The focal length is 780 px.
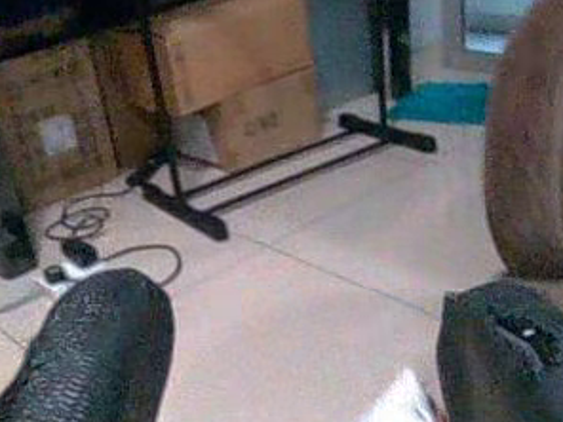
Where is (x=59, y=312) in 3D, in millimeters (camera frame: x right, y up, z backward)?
(-24, -11, -83)

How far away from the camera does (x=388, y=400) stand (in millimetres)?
693

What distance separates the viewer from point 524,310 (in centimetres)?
8.2

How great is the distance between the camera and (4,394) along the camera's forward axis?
7.0 cm

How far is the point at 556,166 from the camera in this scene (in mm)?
711

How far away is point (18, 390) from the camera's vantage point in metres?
0.07

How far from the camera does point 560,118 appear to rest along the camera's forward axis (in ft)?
2.32

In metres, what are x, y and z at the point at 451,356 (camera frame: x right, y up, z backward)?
(0.022, -0.019, -0.099)

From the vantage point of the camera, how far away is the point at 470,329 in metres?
0.09

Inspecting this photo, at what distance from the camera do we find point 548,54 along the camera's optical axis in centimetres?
72.0

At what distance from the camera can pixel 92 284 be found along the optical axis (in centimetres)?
9.2
